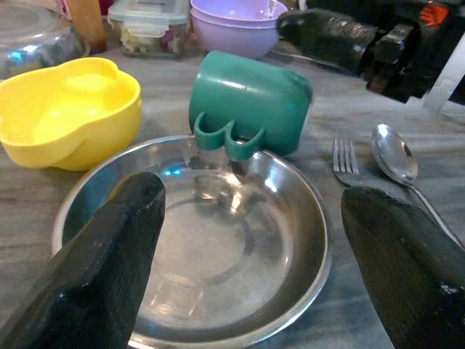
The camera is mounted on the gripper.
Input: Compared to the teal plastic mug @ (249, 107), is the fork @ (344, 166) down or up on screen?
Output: down
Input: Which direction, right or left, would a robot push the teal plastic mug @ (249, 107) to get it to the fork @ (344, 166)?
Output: right
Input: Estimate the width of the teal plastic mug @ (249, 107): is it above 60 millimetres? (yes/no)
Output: yes
